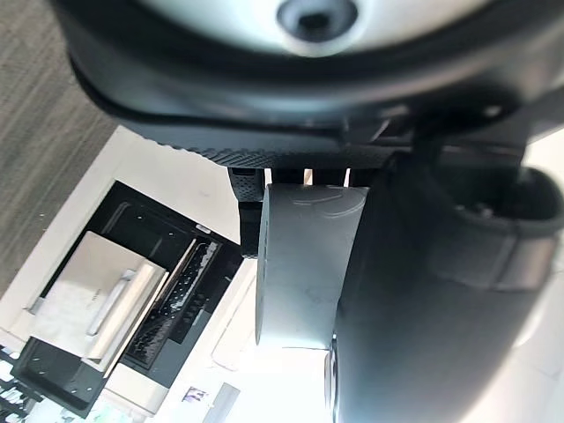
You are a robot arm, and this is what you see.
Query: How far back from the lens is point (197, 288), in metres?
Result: 1.066 metres
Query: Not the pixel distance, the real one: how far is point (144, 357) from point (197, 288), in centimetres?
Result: 32.0 centimetres
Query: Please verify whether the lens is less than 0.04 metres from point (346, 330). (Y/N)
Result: N
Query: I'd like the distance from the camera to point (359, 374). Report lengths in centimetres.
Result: 6.4 centimetres
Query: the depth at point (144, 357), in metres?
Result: 1.019 metres
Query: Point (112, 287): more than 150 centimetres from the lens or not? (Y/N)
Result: N
